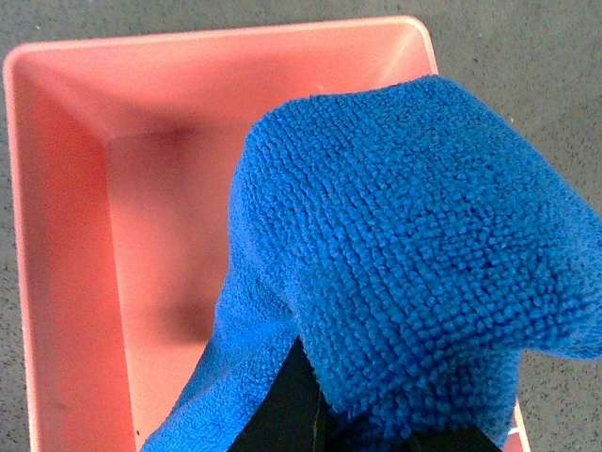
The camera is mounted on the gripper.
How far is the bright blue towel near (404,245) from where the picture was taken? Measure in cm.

About 6.7cm.

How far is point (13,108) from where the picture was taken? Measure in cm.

About 19.8cm.

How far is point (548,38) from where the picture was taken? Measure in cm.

About 38.5cm.

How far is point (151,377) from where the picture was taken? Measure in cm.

About 27.7cm.

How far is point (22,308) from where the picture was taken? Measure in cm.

About 18.3cm.

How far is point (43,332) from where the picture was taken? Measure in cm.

About 19.1cm.

